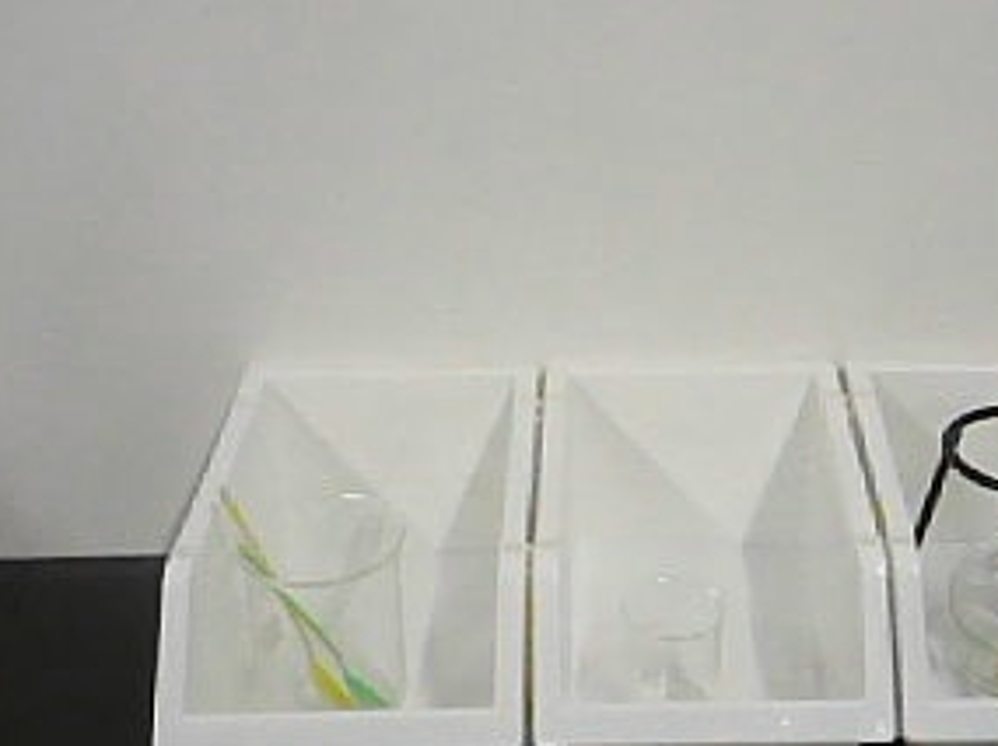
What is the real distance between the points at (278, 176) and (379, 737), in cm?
29.2
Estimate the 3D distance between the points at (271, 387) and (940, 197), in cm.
36.0
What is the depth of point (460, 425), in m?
0.911
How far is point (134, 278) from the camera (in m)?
0.883
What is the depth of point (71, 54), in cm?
83.7
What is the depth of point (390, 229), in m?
0.878
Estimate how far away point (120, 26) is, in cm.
83.0
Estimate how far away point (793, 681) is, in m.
0.851
